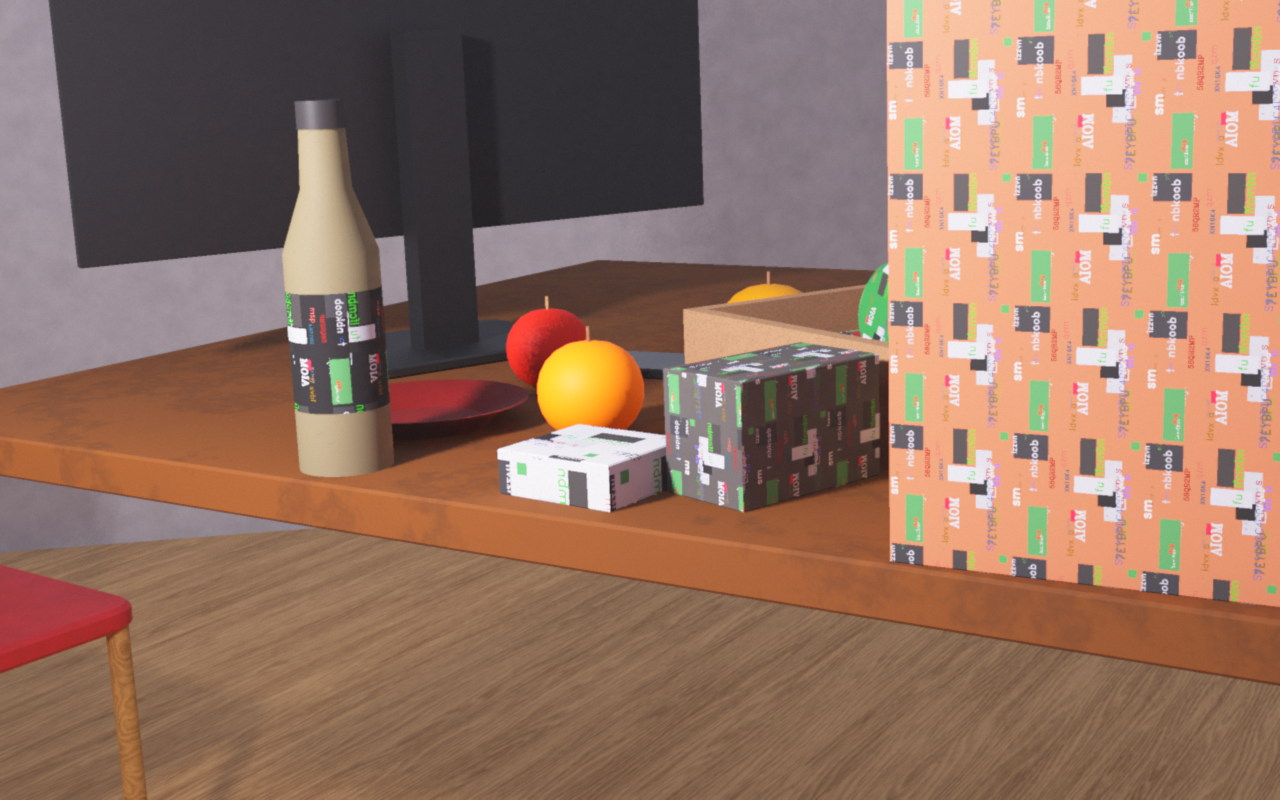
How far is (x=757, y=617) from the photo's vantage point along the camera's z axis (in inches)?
125.68

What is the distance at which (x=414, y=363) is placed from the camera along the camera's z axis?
1332 millimetres

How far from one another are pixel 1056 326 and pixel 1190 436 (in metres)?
0.076

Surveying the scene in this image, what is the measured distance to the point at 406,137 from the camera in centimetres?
136.3

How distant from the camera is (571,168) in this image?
1.487 metres

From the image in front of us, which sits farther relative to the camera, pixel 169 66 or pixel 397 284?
pixel 397 284

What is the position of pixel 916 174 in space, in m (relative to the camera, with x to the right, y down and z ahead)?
(0.129, -0.105, 0.748)

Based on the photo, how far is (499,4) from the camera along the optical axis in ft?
4.654

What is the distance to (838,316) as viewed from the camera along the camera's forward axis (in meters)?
1.197

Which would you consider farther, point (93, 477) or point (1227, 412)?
point (93, 477)

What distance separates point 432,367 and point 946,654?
6.057 feet

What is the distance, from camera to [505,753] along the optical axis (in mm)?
2602

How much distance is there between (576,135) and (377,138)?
20.3 centimetres

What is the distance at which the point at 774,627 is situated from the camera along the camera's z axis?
3.132 m

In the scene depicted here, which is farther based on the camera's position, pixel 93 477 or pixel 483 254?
pixel 483 254

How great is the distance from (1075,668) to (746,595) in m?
2.187

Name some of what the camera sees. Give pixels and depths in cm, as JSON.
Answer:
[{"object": "box", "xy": [585, 467], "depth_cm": 90.5}]

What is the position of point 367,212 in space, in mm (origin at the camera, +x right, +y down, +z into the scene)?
(-233, -160, 1372)
